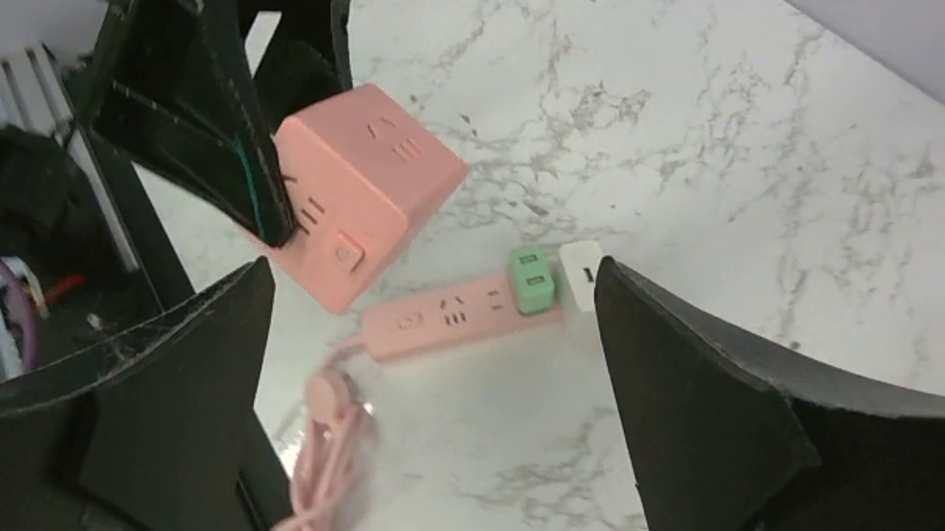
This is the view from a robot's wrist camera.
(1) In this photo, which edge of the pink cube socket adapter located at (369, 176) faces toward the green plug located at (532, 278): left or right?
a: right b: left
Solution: a: right
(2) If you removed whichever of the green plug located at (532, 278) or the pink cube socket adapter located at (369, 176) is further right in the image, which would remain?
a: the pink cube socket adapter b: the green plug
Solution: a: the pink cube socket adapter
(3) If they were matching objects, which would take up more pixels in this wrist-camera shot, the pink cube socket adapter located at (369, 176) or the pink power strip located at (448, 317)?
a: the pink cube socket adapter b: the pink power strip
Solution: a: the pink cube socket adapter
